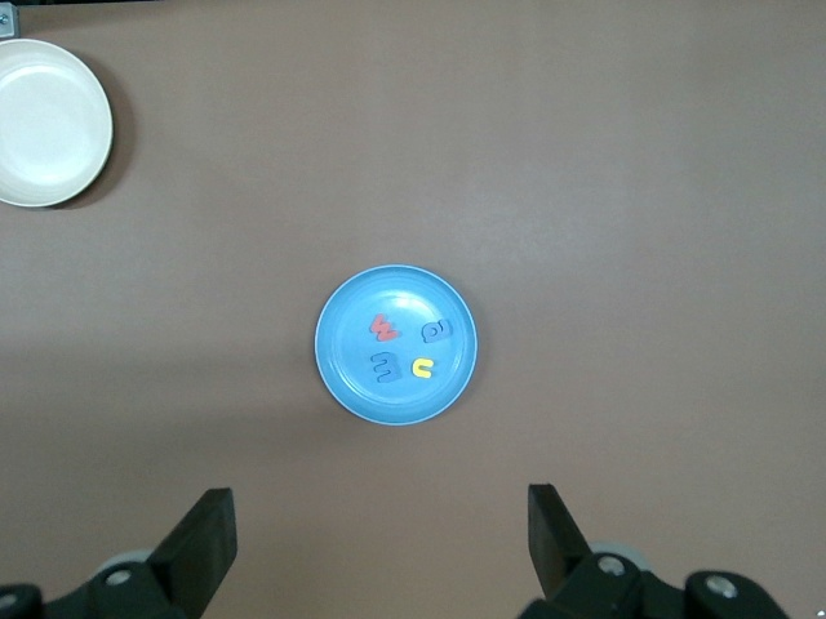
I need the width of the blue plate at 396,329.
A. 84 mm
B. 129 mm
C. 197 mm
C.
